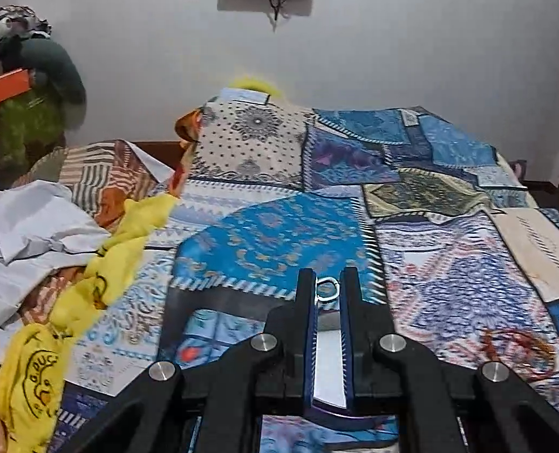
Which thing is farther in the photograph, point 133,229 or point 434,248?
point 133,229

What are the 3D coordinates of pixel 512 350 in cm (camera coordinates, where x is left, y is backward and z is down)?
(-19.0, -21.6, 11.3)

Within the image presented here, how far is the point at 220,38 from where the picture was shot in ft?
4.259

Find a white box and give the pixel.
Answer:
(243, 96)

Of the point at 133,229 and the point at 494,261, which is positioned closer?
the point at 494,261

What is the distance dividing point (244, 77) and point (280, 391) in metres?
1.530

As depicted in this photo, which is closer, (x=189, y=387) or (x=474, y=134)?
(x=189, y=387)

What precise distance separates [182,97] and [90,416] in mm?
1462

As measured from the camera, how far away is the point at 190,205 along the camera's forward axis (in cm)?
58.1

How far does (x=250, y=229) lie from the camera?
0.389 metres

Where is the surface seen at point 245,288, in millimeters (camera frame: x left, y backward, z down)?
(34, -319, 60)

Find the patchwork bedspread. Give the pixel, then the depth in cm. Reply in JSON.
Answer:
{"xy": [275, 235], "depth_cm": 39.8}

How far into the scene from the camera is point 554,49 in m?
1.242

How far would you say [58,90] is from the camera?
1234 millimetres

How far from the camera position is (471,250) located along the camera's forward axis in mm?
338

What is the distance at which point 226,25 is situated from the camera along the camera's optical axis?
1.264m

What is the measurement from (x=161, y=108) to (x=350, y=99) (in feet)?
3.034

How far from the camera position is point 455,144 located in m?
0.768

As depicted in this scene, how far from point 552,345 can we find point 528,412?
0.259m
